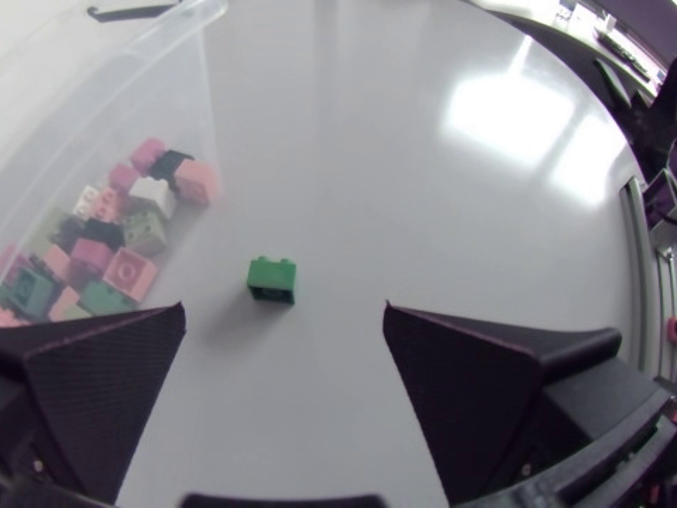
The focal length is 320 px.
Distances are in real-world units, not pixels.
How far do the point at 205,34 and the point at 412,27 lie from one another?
369 mm

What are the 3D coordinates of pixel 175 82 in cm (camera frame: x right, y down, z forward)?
(-8.8, -9.6, 14.3)

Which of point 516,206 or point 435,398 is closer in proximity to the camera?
point 435,398

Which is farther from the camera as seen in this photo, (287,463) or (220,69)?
(220,69)

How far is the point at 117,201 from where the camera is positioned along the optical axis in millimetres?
144

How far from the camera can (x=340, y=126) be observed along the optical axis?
0.319 meters

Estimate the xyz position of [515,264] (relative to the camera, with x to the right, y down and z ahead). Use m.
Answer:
(0.164, 0.012, 0.263)

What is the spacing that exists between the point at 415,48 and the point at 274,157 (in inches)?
12.62

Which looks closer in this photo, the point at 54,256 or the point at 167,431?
the point at 54,256

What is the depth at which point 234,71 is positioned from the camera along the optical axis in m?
0.359

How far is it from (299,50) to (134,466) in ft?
1.698

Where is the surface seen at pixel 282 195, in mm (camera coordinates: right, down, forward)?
(-48, -51, 274)

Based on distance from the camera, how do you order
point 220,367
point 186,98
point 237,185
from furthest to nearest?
point 237,185
point 220,367
point 186,98

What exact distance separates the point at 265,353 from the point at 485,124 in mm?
353

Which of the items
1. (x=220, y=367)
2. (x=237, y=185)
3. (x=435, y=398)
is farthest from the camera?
(x=237, y=185)

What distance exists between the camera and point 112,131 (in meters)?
0.114

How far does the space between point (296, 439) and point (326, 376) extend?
0.050 meters

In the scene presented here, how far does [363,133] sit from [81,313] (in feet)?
0.981

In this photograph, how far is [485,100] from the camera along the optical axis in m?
0.371

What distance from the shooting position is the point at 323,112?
32.8 cm

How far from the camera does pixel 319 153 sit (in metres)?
0.299

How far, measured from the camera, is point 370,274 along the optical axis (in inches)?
9.77

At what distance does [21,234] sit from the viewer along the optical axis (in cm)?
8.1
